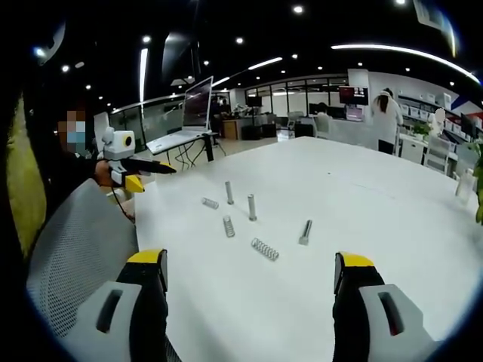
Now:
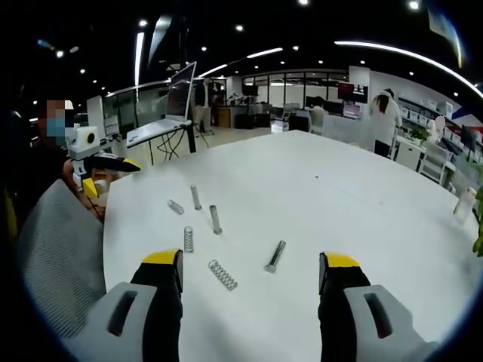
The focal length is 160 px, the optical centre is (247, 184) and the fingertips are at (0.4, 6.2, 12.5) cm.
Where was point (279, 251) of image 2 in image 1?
[308, 227]
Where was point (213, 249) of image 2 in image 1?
[252, 231]
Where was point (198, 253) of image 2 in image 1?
[239, 236]
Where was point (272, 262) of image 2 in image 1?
[304, 236]
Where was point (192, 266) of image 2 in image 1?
[236, 246]
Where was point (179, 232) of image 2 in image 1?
[217, 222]
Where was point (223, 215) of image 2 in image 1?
[254, 206]
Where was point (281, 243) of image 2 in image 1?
[309, 223]
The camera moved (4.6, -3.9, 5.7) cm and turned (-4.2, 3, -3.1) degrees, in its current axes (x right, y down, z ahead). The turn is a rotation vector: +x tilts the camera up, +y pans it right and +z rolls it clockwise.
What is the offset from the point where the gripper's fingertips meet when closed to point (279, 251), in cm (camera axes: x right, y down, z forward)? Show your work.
Same point in image 1: (308, 227)
Lens distortion: small
Without the rotation = (308, 227) rotated by (4.2, -3, 3.1) degrees = (296, 217)
Shift in y = 217 − 251 = -34 px
Pixels from centre = 217 − 184 = 33 px
Depth = (focal length × move down − pixels from centre × move ahead) / shift = (160 × (-3.9) − 33 × 5.7) / (-34) = (-624 − 188.1) / (-34) = -812.1 / (-34) = 23.9 cm
Right of the camera ≈ 5.1 cm
Down from the camera ≈ 10.8 cm
Offset = (right, down, depth) − fingertips = (5.1, 10.8, 23.9) − (0.4, 6.2, 12.5) = (4.7, 4.6, 11.4) cm
Would the fingertips close on that exact spot? no
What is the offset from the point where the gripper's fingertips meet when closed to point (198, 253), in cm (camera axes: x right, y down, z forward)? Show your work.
Same point in image 1: (239, 236)
Lens distortion: too large to triangulate
Depth ≈ 23.8 cm
Right of the camera ≈ -8.0 cm
Down from the camera ≈ 11.3 cm
Offset = (right, down, depth) − fingertips = (-8.0, 11.3, 23.8) − (0.4, 6.2, 12.5) = (-8.4, 5.1, 11.3) cm
Would the fingertips close on that exact spot? no
